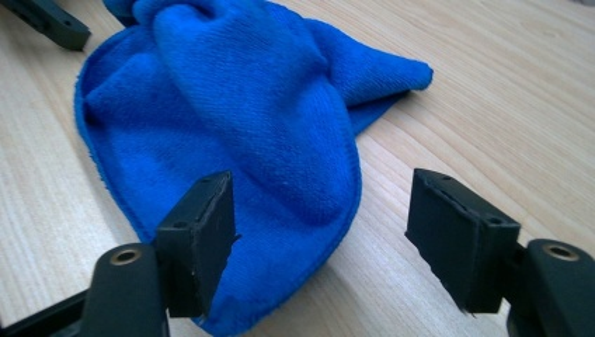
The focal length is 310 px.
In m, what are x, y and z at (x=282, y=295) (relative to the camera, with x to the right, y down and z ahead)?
(-0.005, 0.041, 0.099)

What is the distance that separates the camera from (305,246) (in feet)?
0.435

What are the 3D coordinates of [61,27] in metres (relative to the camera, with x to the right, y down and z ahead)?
(-0.145, -0.086, 0.186)

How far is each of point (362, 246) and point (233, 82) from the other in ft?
0.317

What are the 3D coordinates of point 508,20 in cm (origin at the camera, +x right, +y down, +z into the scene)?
(18.2, -12.7, 26.0)

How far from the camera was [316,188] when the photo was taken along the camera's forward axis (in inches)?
5.36

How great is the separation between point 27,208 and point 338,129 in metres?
0.148

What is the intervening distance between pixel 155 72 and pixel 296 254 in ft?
0.381

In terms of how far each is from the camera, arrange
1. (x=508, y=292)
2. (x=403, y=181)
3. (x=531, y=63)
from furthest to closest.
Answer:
(x=531, y=63) → (x=403, y=181) → (x=508, y=292)

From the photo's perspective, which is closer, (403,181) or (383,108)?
(403,181)

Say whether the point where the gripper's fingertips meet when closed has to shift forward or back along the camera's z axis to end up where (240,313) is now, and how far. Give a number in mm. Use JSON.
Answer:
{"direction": "back", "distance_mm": 19}

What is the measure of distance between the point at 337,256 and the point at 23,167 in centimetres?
15.9

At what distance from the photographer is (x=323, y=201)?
131mm

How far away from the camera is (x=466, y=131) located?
0.185 meters

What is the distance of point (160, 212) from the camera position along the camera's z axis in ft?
0.413

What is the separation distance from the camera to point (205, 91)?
139mm

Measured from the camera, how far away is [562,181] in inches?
6.66

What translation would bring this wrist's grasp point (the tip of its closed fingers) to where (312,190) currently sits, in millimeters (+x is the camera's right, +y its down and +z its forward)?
(-2, 3, 24)

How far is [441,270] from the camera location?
8.2 cm

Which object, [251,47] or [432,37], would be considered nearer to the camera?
[251,47]

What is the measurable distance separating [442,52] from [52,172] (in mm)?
259

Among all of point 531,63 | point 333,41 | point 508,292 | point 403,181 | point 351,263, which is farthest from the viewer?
point 531,63

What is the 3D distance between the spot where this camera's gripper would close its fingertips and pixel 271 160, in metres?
0.033

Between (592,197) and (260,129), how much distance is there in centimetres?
18.2

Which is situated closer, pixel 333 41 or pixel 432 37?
pixel 333 41

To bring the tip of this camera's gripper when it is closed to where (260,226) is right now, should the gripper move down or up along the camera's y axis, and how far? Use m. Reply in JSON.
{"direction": "down", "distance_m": 0.019}

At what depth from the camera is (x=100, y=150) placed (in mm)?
151
